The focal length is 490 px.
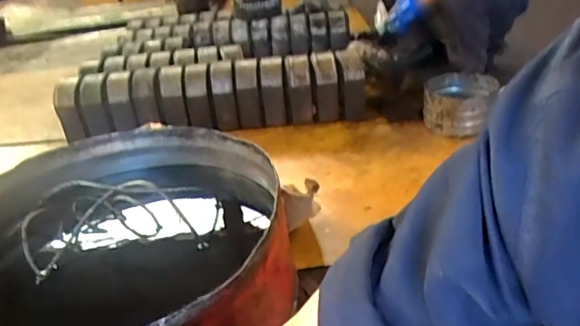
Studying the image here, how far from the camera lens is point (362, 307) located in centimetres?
29.4

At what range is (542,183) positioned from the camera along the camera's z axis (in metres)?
0.228

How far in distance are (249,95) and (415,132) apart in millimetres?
565

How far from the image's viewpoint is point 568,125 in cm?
22.0

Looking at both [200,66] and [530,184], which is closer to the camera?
[530,184]

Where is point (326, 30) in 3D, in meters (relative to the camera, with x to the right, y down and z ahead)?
(0.150, -0.547, 2.021)

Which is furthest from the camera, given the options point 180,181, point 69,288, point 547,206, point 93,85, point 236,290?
point 93,85

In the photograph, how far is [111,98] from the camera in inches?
75.78

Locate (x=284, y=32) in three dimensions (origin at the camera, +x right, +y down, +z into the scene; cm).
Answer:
(-2.3, -56.6, 213.8)

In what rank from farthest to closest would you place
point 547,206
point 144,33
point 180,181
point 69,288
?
point 144,33, point 180,181, point 69,288, point 547,206

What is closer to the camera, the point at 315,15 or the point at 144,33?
the point at 315,15

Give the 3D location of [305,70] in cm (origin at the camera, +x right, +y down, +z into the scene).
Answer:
(5.5, -31.7, 168.3)

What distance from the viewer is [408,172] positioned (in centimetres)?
138.7

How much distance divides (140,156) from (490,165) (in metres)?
0.903

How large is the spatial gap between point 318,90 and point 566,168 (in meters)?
1.396

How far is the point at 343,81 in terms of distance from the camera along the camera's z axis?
5.288 feet

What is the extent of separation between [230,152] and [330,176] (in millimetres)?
523

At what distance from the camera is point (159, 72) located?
1.888m

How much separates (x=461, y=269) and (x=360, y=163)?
1224 millimetres

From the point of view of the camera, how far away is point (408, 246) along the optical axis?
0.289 meters

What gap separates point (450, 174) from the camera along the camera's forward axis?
27.9 centimetres

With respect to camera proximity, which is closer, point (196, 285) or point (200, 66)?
point (196, 285)

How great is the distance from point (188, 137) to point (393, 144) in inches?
29.37
